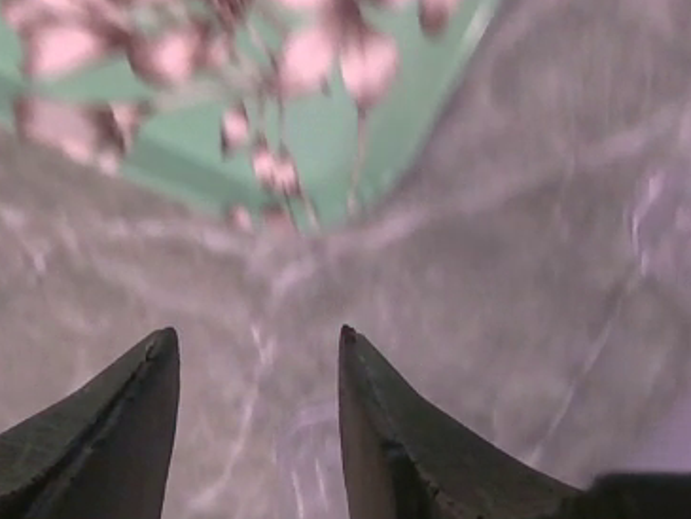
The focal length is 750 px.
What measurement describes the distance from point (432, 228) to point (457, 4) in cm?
8.0

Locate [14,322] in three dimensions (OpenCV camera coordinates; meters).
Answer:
(-0.120, 0.023, 0.261)

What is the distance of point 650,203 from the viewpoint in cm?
29.5

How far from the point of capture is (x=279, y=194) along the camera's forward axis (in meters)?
0.259

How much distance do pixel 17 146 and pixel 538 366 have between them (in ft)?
0.715

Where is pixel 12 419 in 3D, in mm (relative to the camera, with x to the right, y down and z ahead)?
(-128, 61, 275)

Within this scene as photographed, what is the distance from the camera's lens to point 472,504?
67 mm

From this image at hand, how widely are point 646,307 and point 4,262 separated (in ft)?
0.820

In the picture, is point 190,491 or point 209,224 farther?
point 190,491

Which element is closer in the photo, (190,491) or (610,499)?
(610,499)

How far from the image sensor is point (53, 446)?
0.277 ft

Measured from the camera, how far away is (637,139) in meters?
0.284

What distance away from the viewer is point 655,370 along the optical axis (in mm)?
327

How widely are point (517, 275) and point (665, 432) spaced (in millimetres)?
113

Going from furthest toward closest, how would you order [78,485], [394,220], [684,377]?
[684,377]
[394,220]
[78,485]

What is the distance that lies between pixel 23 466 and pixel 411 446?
44 millimetres

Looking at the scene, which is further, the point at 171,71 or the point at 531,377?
the point at 531,377

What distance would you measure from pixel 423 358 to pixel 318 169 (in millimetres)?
92

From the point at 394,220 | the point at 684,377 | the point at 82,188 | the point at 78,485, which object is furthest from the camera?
the point at 684,377

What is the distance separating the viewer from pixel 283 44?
240 millimetres

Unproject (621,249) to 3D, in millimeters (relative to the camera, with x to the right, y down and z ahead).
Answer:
(107, -4, 301)

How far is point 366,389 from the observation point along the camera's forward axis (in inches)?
4.30

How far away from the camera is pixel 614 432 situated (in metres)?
0.336
